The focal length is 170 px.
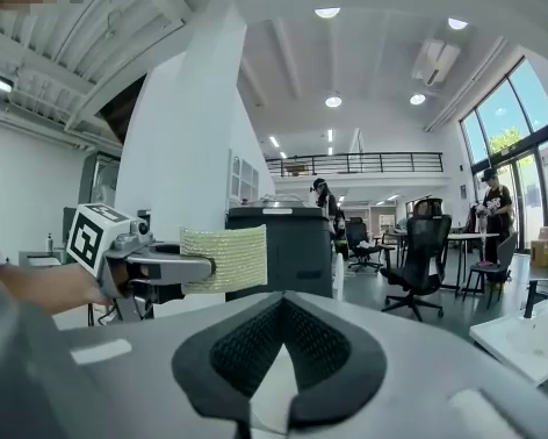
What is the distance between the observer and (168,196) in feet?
2.014

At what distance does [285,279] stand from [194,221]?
0.465m

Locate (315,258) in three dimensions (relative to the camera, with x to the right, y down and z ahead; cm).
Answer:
(19.0, 18.3, 79.6)

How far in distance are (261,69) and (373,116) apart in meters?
4.135

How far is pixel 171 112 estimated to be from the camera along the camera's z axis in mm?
634

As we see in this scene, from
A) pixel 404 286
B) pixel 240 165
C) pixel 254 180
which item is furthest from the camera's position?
pixel 254 180

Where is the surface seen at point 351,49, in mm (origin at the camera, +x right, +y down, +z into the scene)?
(2041, -4587, 3256)

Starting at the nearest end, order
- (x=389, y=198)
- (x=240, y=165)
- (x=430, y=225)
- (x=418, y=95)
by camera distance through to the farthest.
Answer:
(x=430, y=225)
(x=240, y=165)
(x=418, y=95)
(x=389, y=198)

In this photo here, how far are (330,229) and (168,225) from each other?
72.7 centimetres

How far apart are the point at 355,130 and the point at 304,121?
190.8cm

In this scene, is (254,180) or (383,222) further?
(383,222)

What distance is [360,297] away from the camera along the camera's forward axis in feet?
6.701

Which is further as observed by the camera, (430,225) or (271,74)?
(271,74)

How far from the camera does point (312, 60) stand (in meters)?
3.954

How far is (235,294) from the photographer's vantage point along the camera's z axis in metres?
0.810

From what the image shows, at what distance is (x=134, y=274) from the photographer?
178mm

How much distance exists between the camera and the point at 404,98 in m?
4.283

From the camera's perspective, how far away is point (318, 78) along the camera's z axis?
4495mm

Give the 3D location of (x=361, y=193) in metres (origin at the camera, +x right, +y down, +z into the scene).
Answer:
(3.099, -0.902, 5.726)

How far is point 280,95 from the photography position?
5231mm

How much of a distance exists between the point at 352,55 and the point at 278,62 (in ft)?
7.187

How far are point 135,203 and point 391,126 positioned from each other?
7.206m

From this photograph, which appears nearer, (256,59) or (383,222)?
(256,59)
